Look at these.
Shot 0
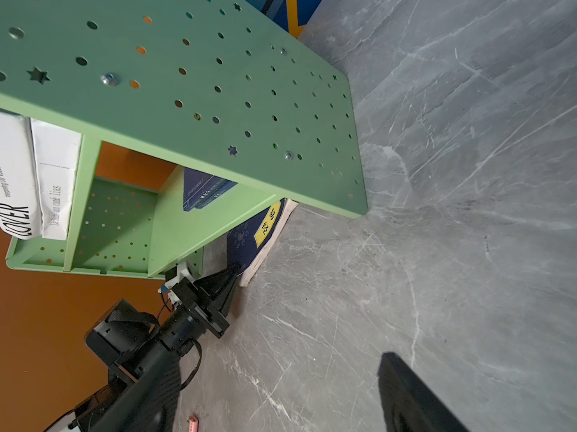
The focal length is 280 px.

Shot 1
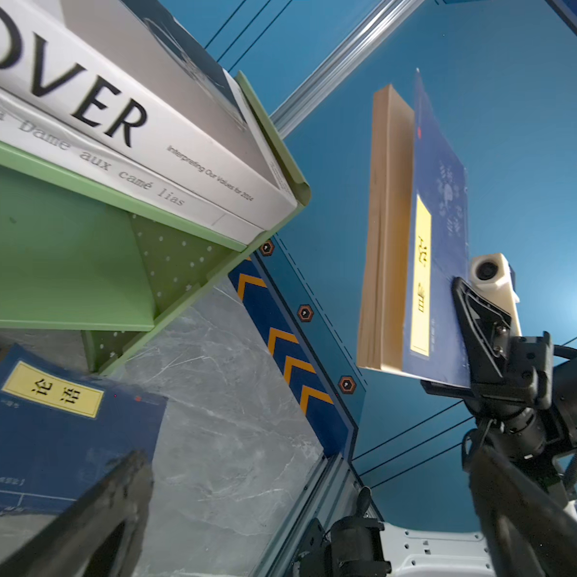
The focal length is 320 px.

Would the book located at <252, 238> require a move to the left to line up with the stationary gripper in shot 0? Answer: No
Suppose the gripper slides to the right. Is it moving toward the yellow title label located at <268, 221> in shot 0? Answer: No
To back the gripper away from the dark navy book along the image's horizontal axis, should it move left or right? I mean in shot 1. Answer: right
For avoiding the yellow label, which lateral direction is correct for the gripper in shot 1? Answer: right
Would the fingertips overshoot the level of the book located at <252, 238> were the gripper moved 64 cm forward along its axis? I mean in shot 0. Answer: Yes
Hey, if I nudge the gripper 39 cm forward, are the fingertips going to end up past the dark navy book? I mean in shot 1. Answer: Yes
